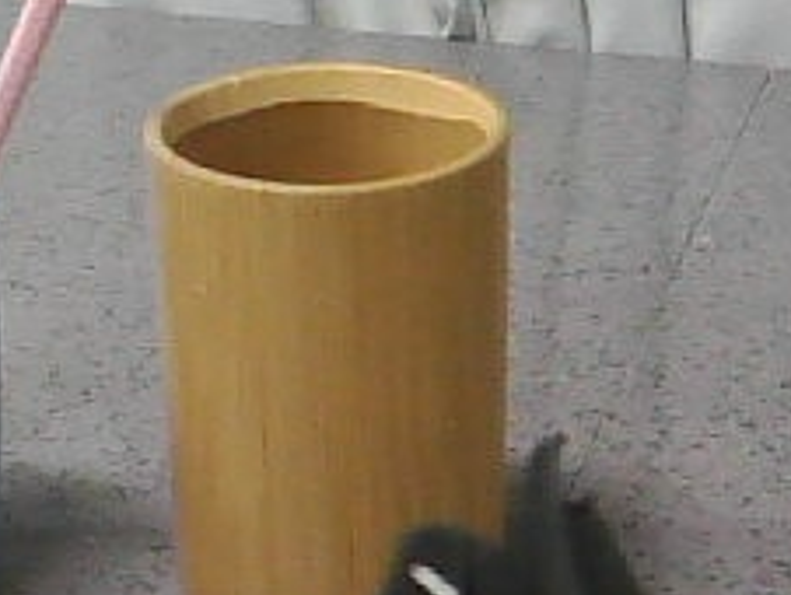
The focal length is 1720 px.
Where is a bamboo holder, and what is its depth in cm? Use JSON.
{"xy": [334, 194], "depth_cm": 33.9}
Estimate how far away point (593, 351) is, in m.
0.559
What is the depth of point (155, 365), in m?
0.552
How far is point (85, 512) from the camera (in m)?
0.474
